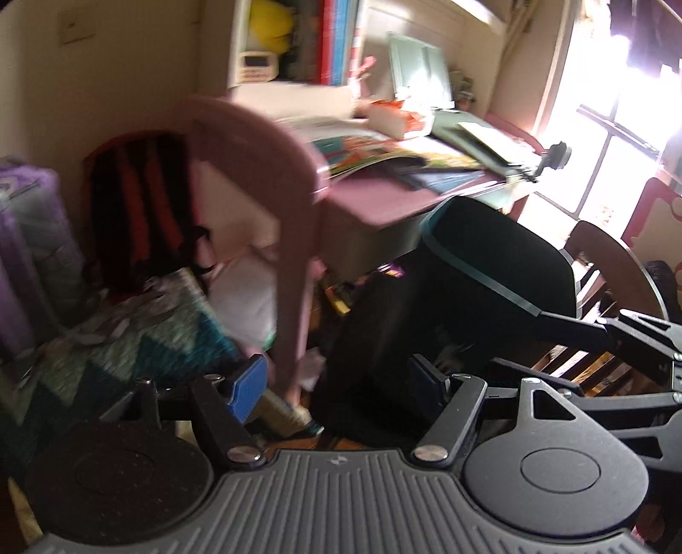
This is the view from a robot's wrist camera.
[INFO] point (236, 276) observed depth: 89.0 cm
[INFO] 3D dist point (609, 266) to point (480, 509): 62.1 cm
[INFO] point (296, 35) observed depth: 49.8 cm
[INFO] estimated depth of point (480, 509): 4.3 cm
